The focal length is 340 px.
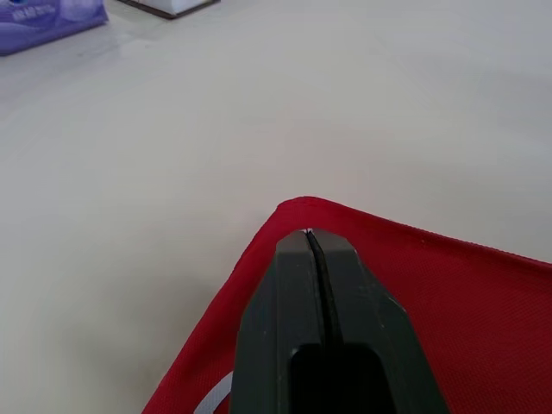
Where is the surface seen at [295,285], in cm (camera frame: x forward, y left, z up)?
(6.6, -0.3, -1.5)

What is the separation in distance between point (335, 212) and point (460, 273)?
0.150ft

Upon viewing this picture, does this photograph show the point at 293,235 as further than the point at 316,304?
Yes

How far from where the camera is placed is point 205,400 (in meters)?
0.088

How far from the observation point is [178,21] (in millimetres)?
317

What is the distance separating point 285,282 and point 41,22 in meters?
0.343

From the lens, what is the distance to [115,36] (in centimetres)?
29.8

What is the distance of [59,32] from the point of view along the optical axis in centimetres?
29.2

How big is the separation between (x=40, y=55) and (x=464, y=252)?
340 mm

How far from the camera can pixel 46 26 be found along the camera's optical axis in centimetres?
28.4

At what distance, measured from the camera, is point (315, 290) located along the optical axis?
6.5 centimetres

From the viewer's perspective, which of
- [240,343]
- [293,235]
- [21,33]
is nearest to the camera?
[240,343]

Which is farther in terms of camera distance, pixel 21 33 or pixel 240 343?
pixel 21 33

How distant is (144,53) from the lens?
27.5cm

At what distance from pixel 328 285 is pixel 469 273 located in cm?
5.9

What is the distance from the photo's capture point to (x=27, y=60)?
26.9 cm

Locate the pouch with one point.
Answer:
(448, 293)

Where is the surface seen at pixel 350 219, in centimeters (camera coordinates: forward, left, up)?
(12.3, -2.6, -0.4)
